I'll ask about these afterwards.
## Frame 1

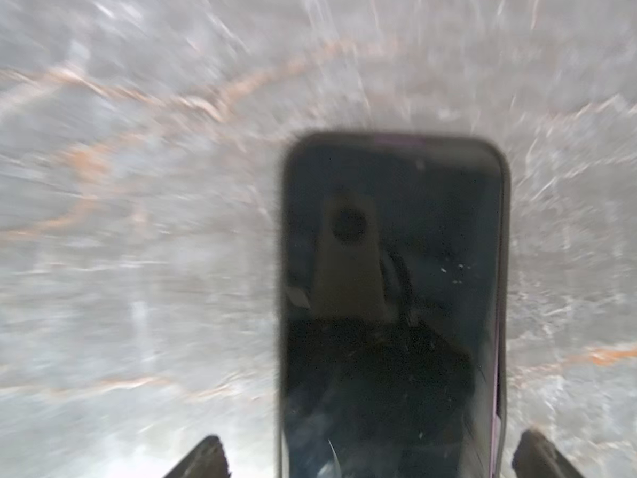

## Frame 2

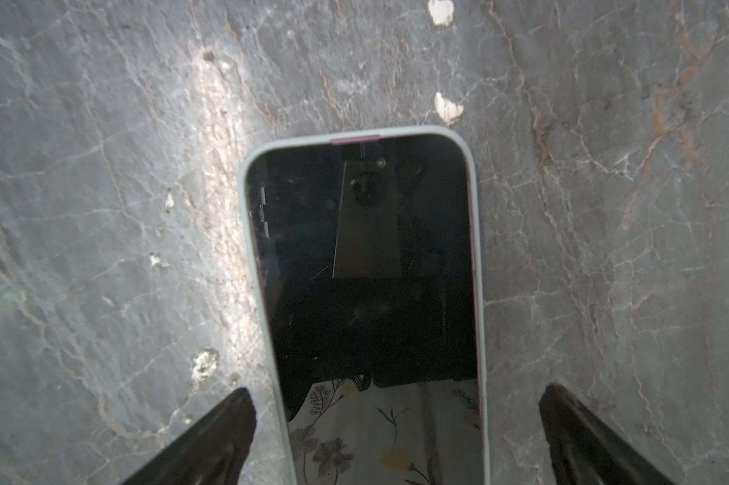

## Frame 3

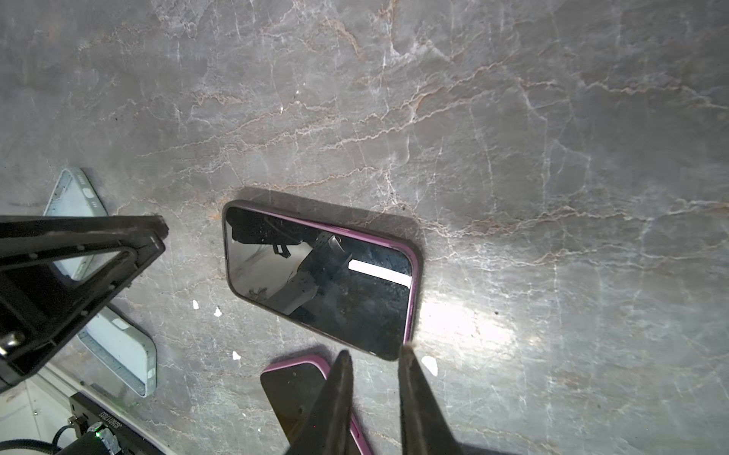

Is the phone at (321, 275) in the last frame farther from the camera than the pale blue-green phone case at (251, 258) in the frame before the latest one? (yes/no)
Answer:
Yes
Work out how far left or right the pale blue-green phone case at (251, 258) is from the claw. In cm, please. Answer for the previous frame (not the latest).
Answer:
5.0 cm left
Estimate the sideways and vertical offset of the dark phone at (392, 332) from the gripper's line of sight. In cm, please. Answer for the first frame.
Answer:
0.9 cm right and 1.0 cm up
